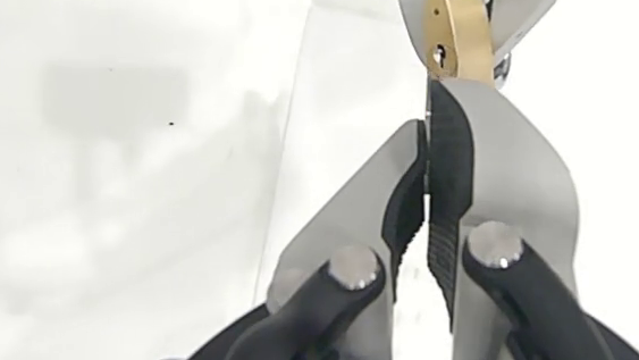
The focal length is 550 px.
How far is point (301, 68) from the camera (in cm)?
32.1
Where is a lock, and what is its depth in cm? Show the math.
Pixel: (461, 35)
Edge pixels: (423, 37), (492, 37)
Size in pixels = 492 − 423 = 69 px
Actual size ≈ 2.3 cm
Distance from the camera = focal length × actual size ÷ size in pixels = 550 × 2.3 ÷ 69 = 18.3 cm
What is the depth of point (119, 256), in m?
0.299
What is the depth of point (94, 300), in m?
0.296
